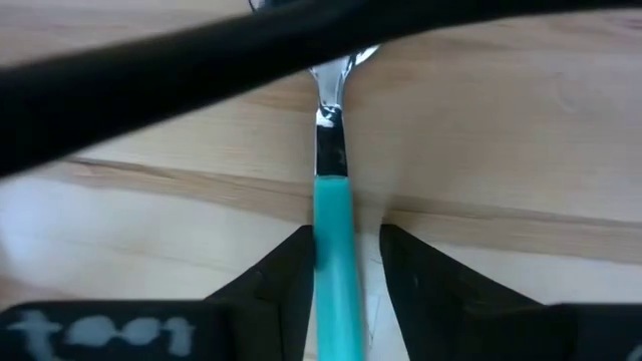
The 3D distance between the spot at column 526, row 260 and the spot at column 391, row 89 comes to eighty millimetres.
The 3D distance between the spot at column 39, row 187 and the teal-handled spoon located at column 333, row 231 comes to one hundred twenty millimetres.
The 3D distance between the spot at column 464, row 237 and the spot at column 451, row 344 comes to fifty-eight millimetres.
The 3D distance between the spot at column 213, row 259 and the spot at column 373, row 229 comes to sixty-nine millimetres.
The picture puts the teal-handled spoon located at column 333, row 231 at a depth of one hundred nine millimetres.
